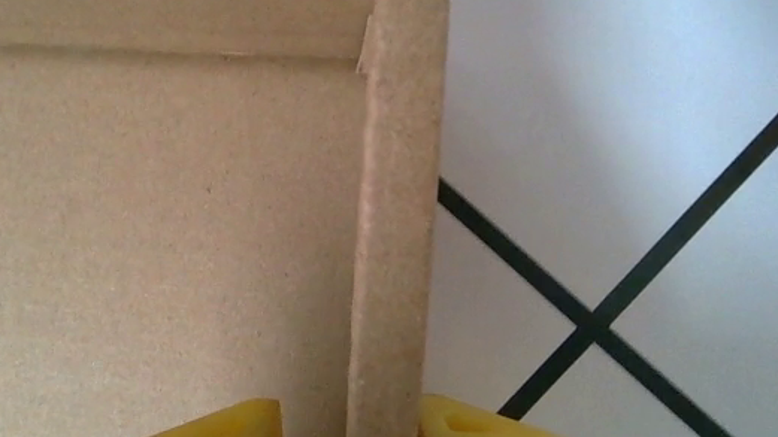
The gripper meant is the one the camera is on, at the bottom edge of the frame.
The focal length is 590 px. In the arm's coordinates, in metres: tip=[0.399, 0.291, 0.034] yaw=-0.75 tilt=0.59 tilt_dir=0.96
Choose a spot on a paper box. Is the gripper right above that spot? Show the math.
Paper box: at (76, 264)
Going straight down, the gripper lands at: (342, 428)
Gap right in the image ~ -0.050 m
Gap up in the image ~ 0.027 m
Image right, in the arm's axes = (cos(yaw), sin(yaw)) = (cos(-0.75), sin(-0.75)) = (0.732, -0.682)
Image up, in the arm's axes = (-sin(yaw), cos(yaw)) = (0.682, 0.732)
Move = gap right * image right + gap up * image up = -0.050 * (0.732, -0.682) + 0.027 * (0.682, 0.732) = (-0.018, 0.054) m
Target = tip + move = (0.399, 0.291) + (-0.018, 0.054) = (0.381, 0.345) m
Length of the move = sqrt((-0.018)**2 + 0.054**2) = 0.057 m
Lined up (within 0.02 m)? 0.057 >= 0.02, so no
